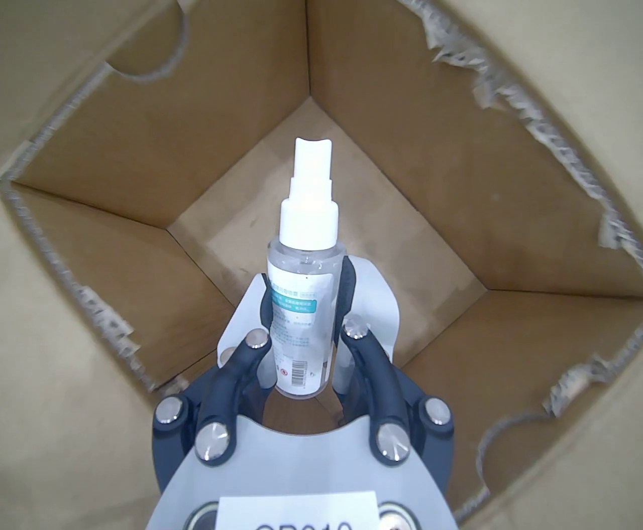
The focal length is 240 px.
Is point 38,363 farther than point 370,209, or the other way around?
point 370,209

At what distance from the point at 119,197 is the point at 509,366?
32.1cm

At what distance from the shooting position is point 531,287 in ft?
0.638

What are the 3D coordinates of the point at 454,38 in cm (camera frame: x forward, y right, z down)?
(11.5, 7.5, -12.0)

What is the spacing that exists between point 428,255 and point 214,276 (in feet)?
0.766

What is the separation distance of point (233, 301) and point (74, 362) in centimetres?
15.8

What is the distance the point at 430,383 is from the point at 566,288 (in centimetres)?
12.6

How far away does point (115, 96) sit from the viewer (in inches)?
5.21

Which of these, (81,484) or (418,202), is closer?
(81,484)

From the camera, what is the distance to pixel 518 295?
0.706 ft

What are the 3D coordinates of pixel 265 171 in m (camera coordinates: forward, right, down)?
(0.267, -0.051, -0.106)

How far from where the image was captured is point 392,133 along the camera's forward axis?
8.33 inches

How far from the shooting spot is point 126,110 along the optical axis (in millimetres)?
143

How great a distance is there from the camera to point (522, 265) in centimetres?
18.7

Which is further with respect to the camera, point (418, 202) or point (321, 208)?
point (418, 202)

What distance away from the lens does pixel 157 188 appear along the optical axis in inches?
8.51

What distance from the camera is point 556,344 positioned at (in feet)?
0.485

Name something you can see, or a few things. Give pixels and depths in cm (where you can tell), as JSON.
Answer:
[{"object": "clear white-capped spray bottle", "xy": [306, 216]}, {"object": "brown cardboard box", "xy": [149, 125], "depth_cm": 16.2}]
